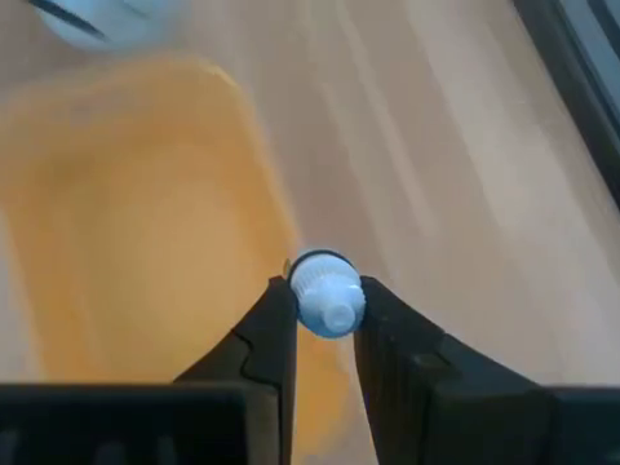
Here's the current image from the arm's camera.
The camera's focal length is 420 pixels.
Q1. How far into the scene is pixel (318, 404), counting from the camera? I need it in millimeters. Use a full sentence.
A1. Relative to the camera, pixel (318, 404) sits at a depth of 258 mm.

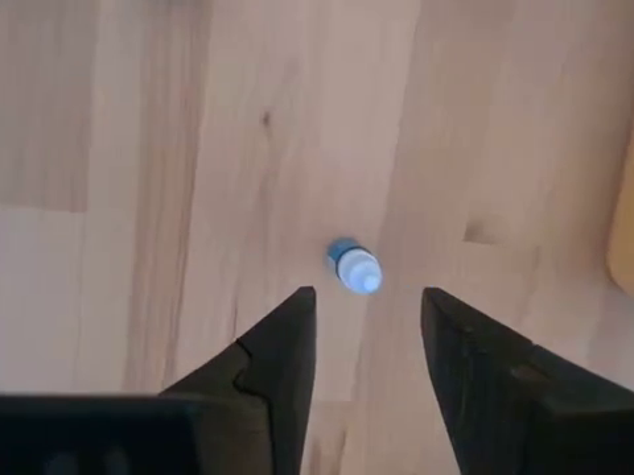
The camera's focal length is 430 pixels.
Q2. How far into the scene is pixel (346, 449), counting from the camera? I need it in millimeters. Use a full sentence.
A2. Relative to the camera, pixel (346, 449) sits at a depth of 235 mm.

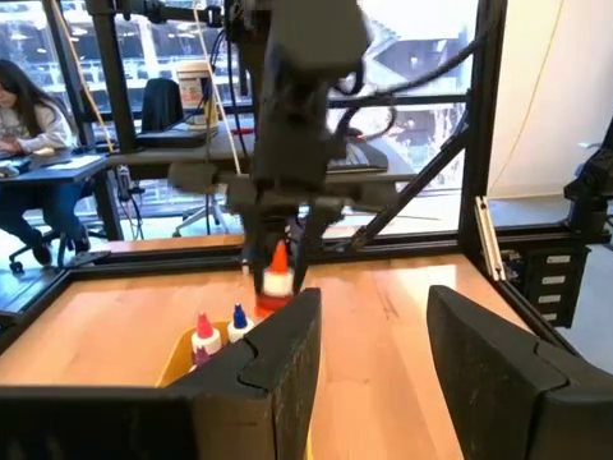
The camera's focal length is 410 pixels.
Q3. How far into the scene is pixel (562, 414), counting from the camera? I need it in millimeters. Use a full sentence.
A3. Relative to the camera, pixel (562, 414) sits at a depth of 47 mm.

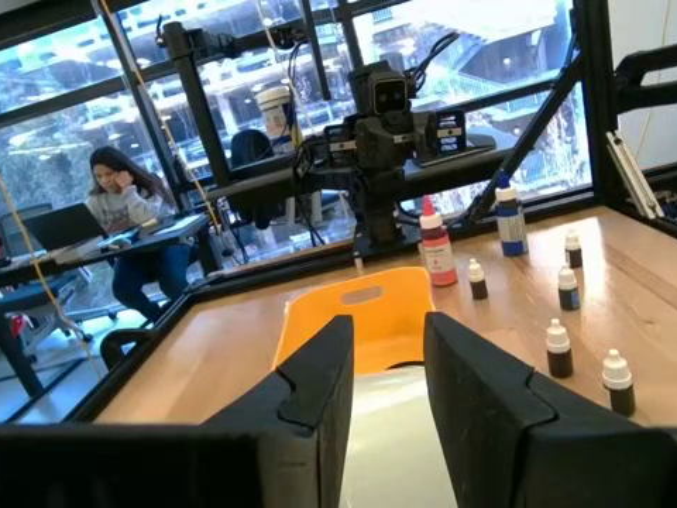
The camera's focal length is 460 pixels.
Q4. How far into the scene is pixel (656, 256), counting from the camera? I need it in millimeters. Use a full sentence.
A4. Relative to the camera, pixel (656, 256) sits at a depth of 578 mm.

